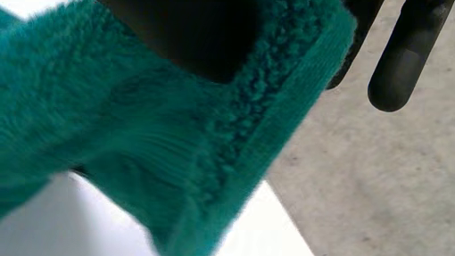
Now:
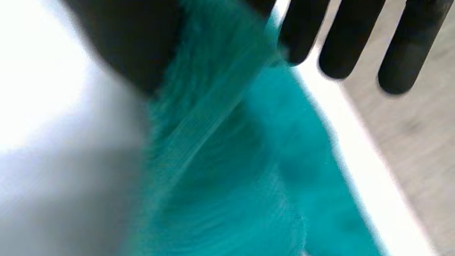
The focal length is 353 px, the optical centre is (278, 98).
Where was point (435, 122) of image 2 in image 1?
[307, 155]
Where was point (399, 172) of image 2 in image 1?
[285, 196]
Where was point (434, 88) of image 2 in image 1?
[303, 128]
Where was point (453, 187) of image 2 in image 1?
[324, 205]
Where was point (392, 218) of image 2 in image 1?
[273, 239]
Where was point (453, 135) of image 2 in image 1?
[320, 164]
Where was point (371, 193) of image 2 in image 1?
[254, 223]
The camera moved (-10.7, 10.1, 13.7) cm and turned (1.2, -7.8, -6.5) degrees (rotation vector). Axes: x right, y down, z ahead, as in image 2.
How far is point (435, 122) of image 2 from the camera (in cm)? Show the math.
Same point in image 1: (307, 155)
Lens distortion: small
Corrected for the turn = (307, 155) rotated by (-1.2, 7.8, 6.5) degrees = (349, 170)
Parallax in x = 349 − 435 = -86 px
Pixels from centre = 349 − 278 = 71 px
Depth = (focal length × move right − pixels from centre × move ahead) / parallax = (353 × (-10.7) − 71 × 13.7) / (-86) = (-3777.1 − 972.7) / (-86) = -4749.8 / (-86) = 55.2 cm
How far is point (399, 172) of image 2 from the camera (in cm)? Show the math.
Same point in image 1: (285, 196)
Lens distortion: small
Corrected for the turn = (285, 196) rotated by (-1.2, 7.8, 6.5) degrees = (322, 208)
Parallax in x = 322 − 399 = -77 px
Pixels from centre = 322 − 278 = 44 px
Depth = (focal length × move right − pixels from centre × move ahead) / parallax = (353 × (-10.7) − 44 × 13.7) / (-77) = (-3777.1 − 602.8) / (-77) = -4379.9 / (-77) = 56.9 cm
